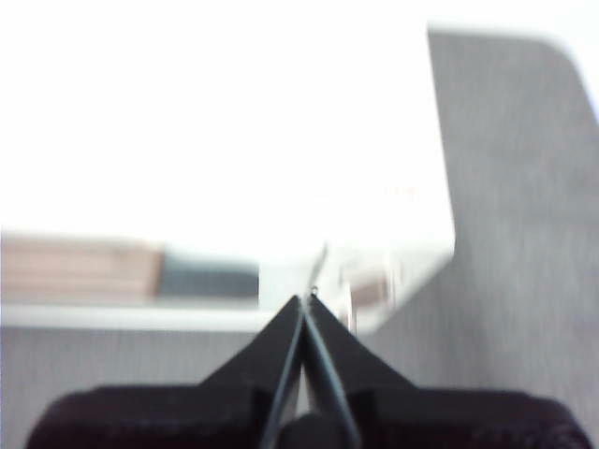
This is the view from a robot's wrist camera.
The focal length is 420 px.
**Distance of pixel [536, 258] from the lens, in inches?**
Estimated at 17.3 inches.

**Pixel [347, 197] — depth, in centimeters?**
Roughly 20.7 centimeters.

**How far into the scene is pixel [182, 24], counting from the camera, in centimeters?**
Pixel [182, 24] sits about 24.4 centimeters away.

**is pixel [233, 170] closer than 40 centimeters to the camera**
Yes

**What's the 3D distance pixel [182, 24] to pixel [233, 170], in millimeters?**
approx 102 millimeters

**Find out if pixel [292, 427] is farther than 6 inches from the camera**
No

